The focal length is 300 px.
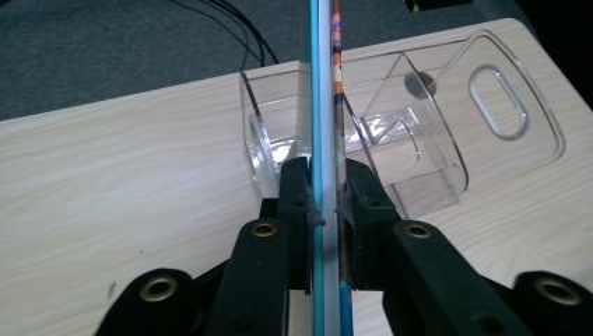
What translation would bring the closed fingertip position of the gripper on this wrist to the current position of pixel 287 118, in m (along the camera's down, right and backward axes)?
(-0.072, -0.021, -0.279)

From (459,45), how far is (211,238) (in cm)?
32.8

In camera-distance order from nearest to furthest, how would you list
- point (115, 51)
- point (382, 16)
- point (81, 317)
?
1. point (81, 317)
2. point (115, 51)
3. point (382, 16)

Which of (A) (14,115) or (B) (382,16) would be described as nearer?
(A) (14,115)

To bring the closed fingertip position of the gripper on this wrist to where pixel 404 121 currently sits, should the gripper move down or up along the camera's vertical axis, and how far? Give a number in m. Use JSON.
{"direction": "up", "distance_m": 0.059}

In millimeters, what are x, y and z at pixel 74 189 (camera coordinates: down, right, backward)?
(24, -242, -329)

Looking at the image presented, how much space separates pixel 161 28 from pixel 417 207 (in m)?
1.258

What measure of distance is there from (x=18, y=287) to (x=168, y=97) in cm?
24.8

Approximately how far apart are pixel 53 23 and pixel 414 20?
151.7 centimetres

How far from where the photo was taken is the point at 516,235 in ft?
1.219

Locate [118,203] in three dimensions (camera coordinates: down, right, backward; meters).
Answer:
(0.039, -0.195, -0.329)

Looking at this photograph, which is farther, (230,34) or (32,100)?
(230,34)

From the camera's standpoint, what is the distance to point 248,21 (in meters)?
1.289

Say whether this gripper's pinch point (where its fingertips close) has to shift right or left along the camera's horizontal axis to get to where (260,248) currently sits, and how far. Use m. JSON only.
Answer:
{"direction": "left", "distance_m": 0.017}

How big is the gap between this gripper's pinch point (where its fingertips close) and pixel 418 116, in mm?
231

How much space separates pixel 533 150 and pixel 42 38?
1.516m

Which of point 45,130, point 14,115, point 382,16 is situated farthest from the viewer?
point 382,16

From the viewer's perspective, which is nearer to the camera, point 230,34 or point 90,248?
point 90,248

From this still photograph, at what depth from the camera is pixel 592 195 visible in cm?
40.8

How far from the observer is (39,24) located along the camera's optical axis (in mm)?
1146

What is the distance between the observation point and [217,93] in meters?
0.396

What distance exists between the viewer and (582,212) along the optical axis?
39.6 cm

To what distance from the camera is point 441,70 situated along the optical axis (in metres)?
0.338

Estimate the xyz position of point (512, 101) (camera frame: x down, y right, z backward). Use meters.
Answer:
(-0.063, 0.206, -0.287)

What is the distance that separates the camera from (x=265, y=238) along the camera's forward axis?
2.75 inches

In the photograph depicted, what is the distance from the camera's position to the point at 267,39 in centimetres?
126.5

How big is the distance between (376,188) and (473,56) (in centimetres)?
28.8
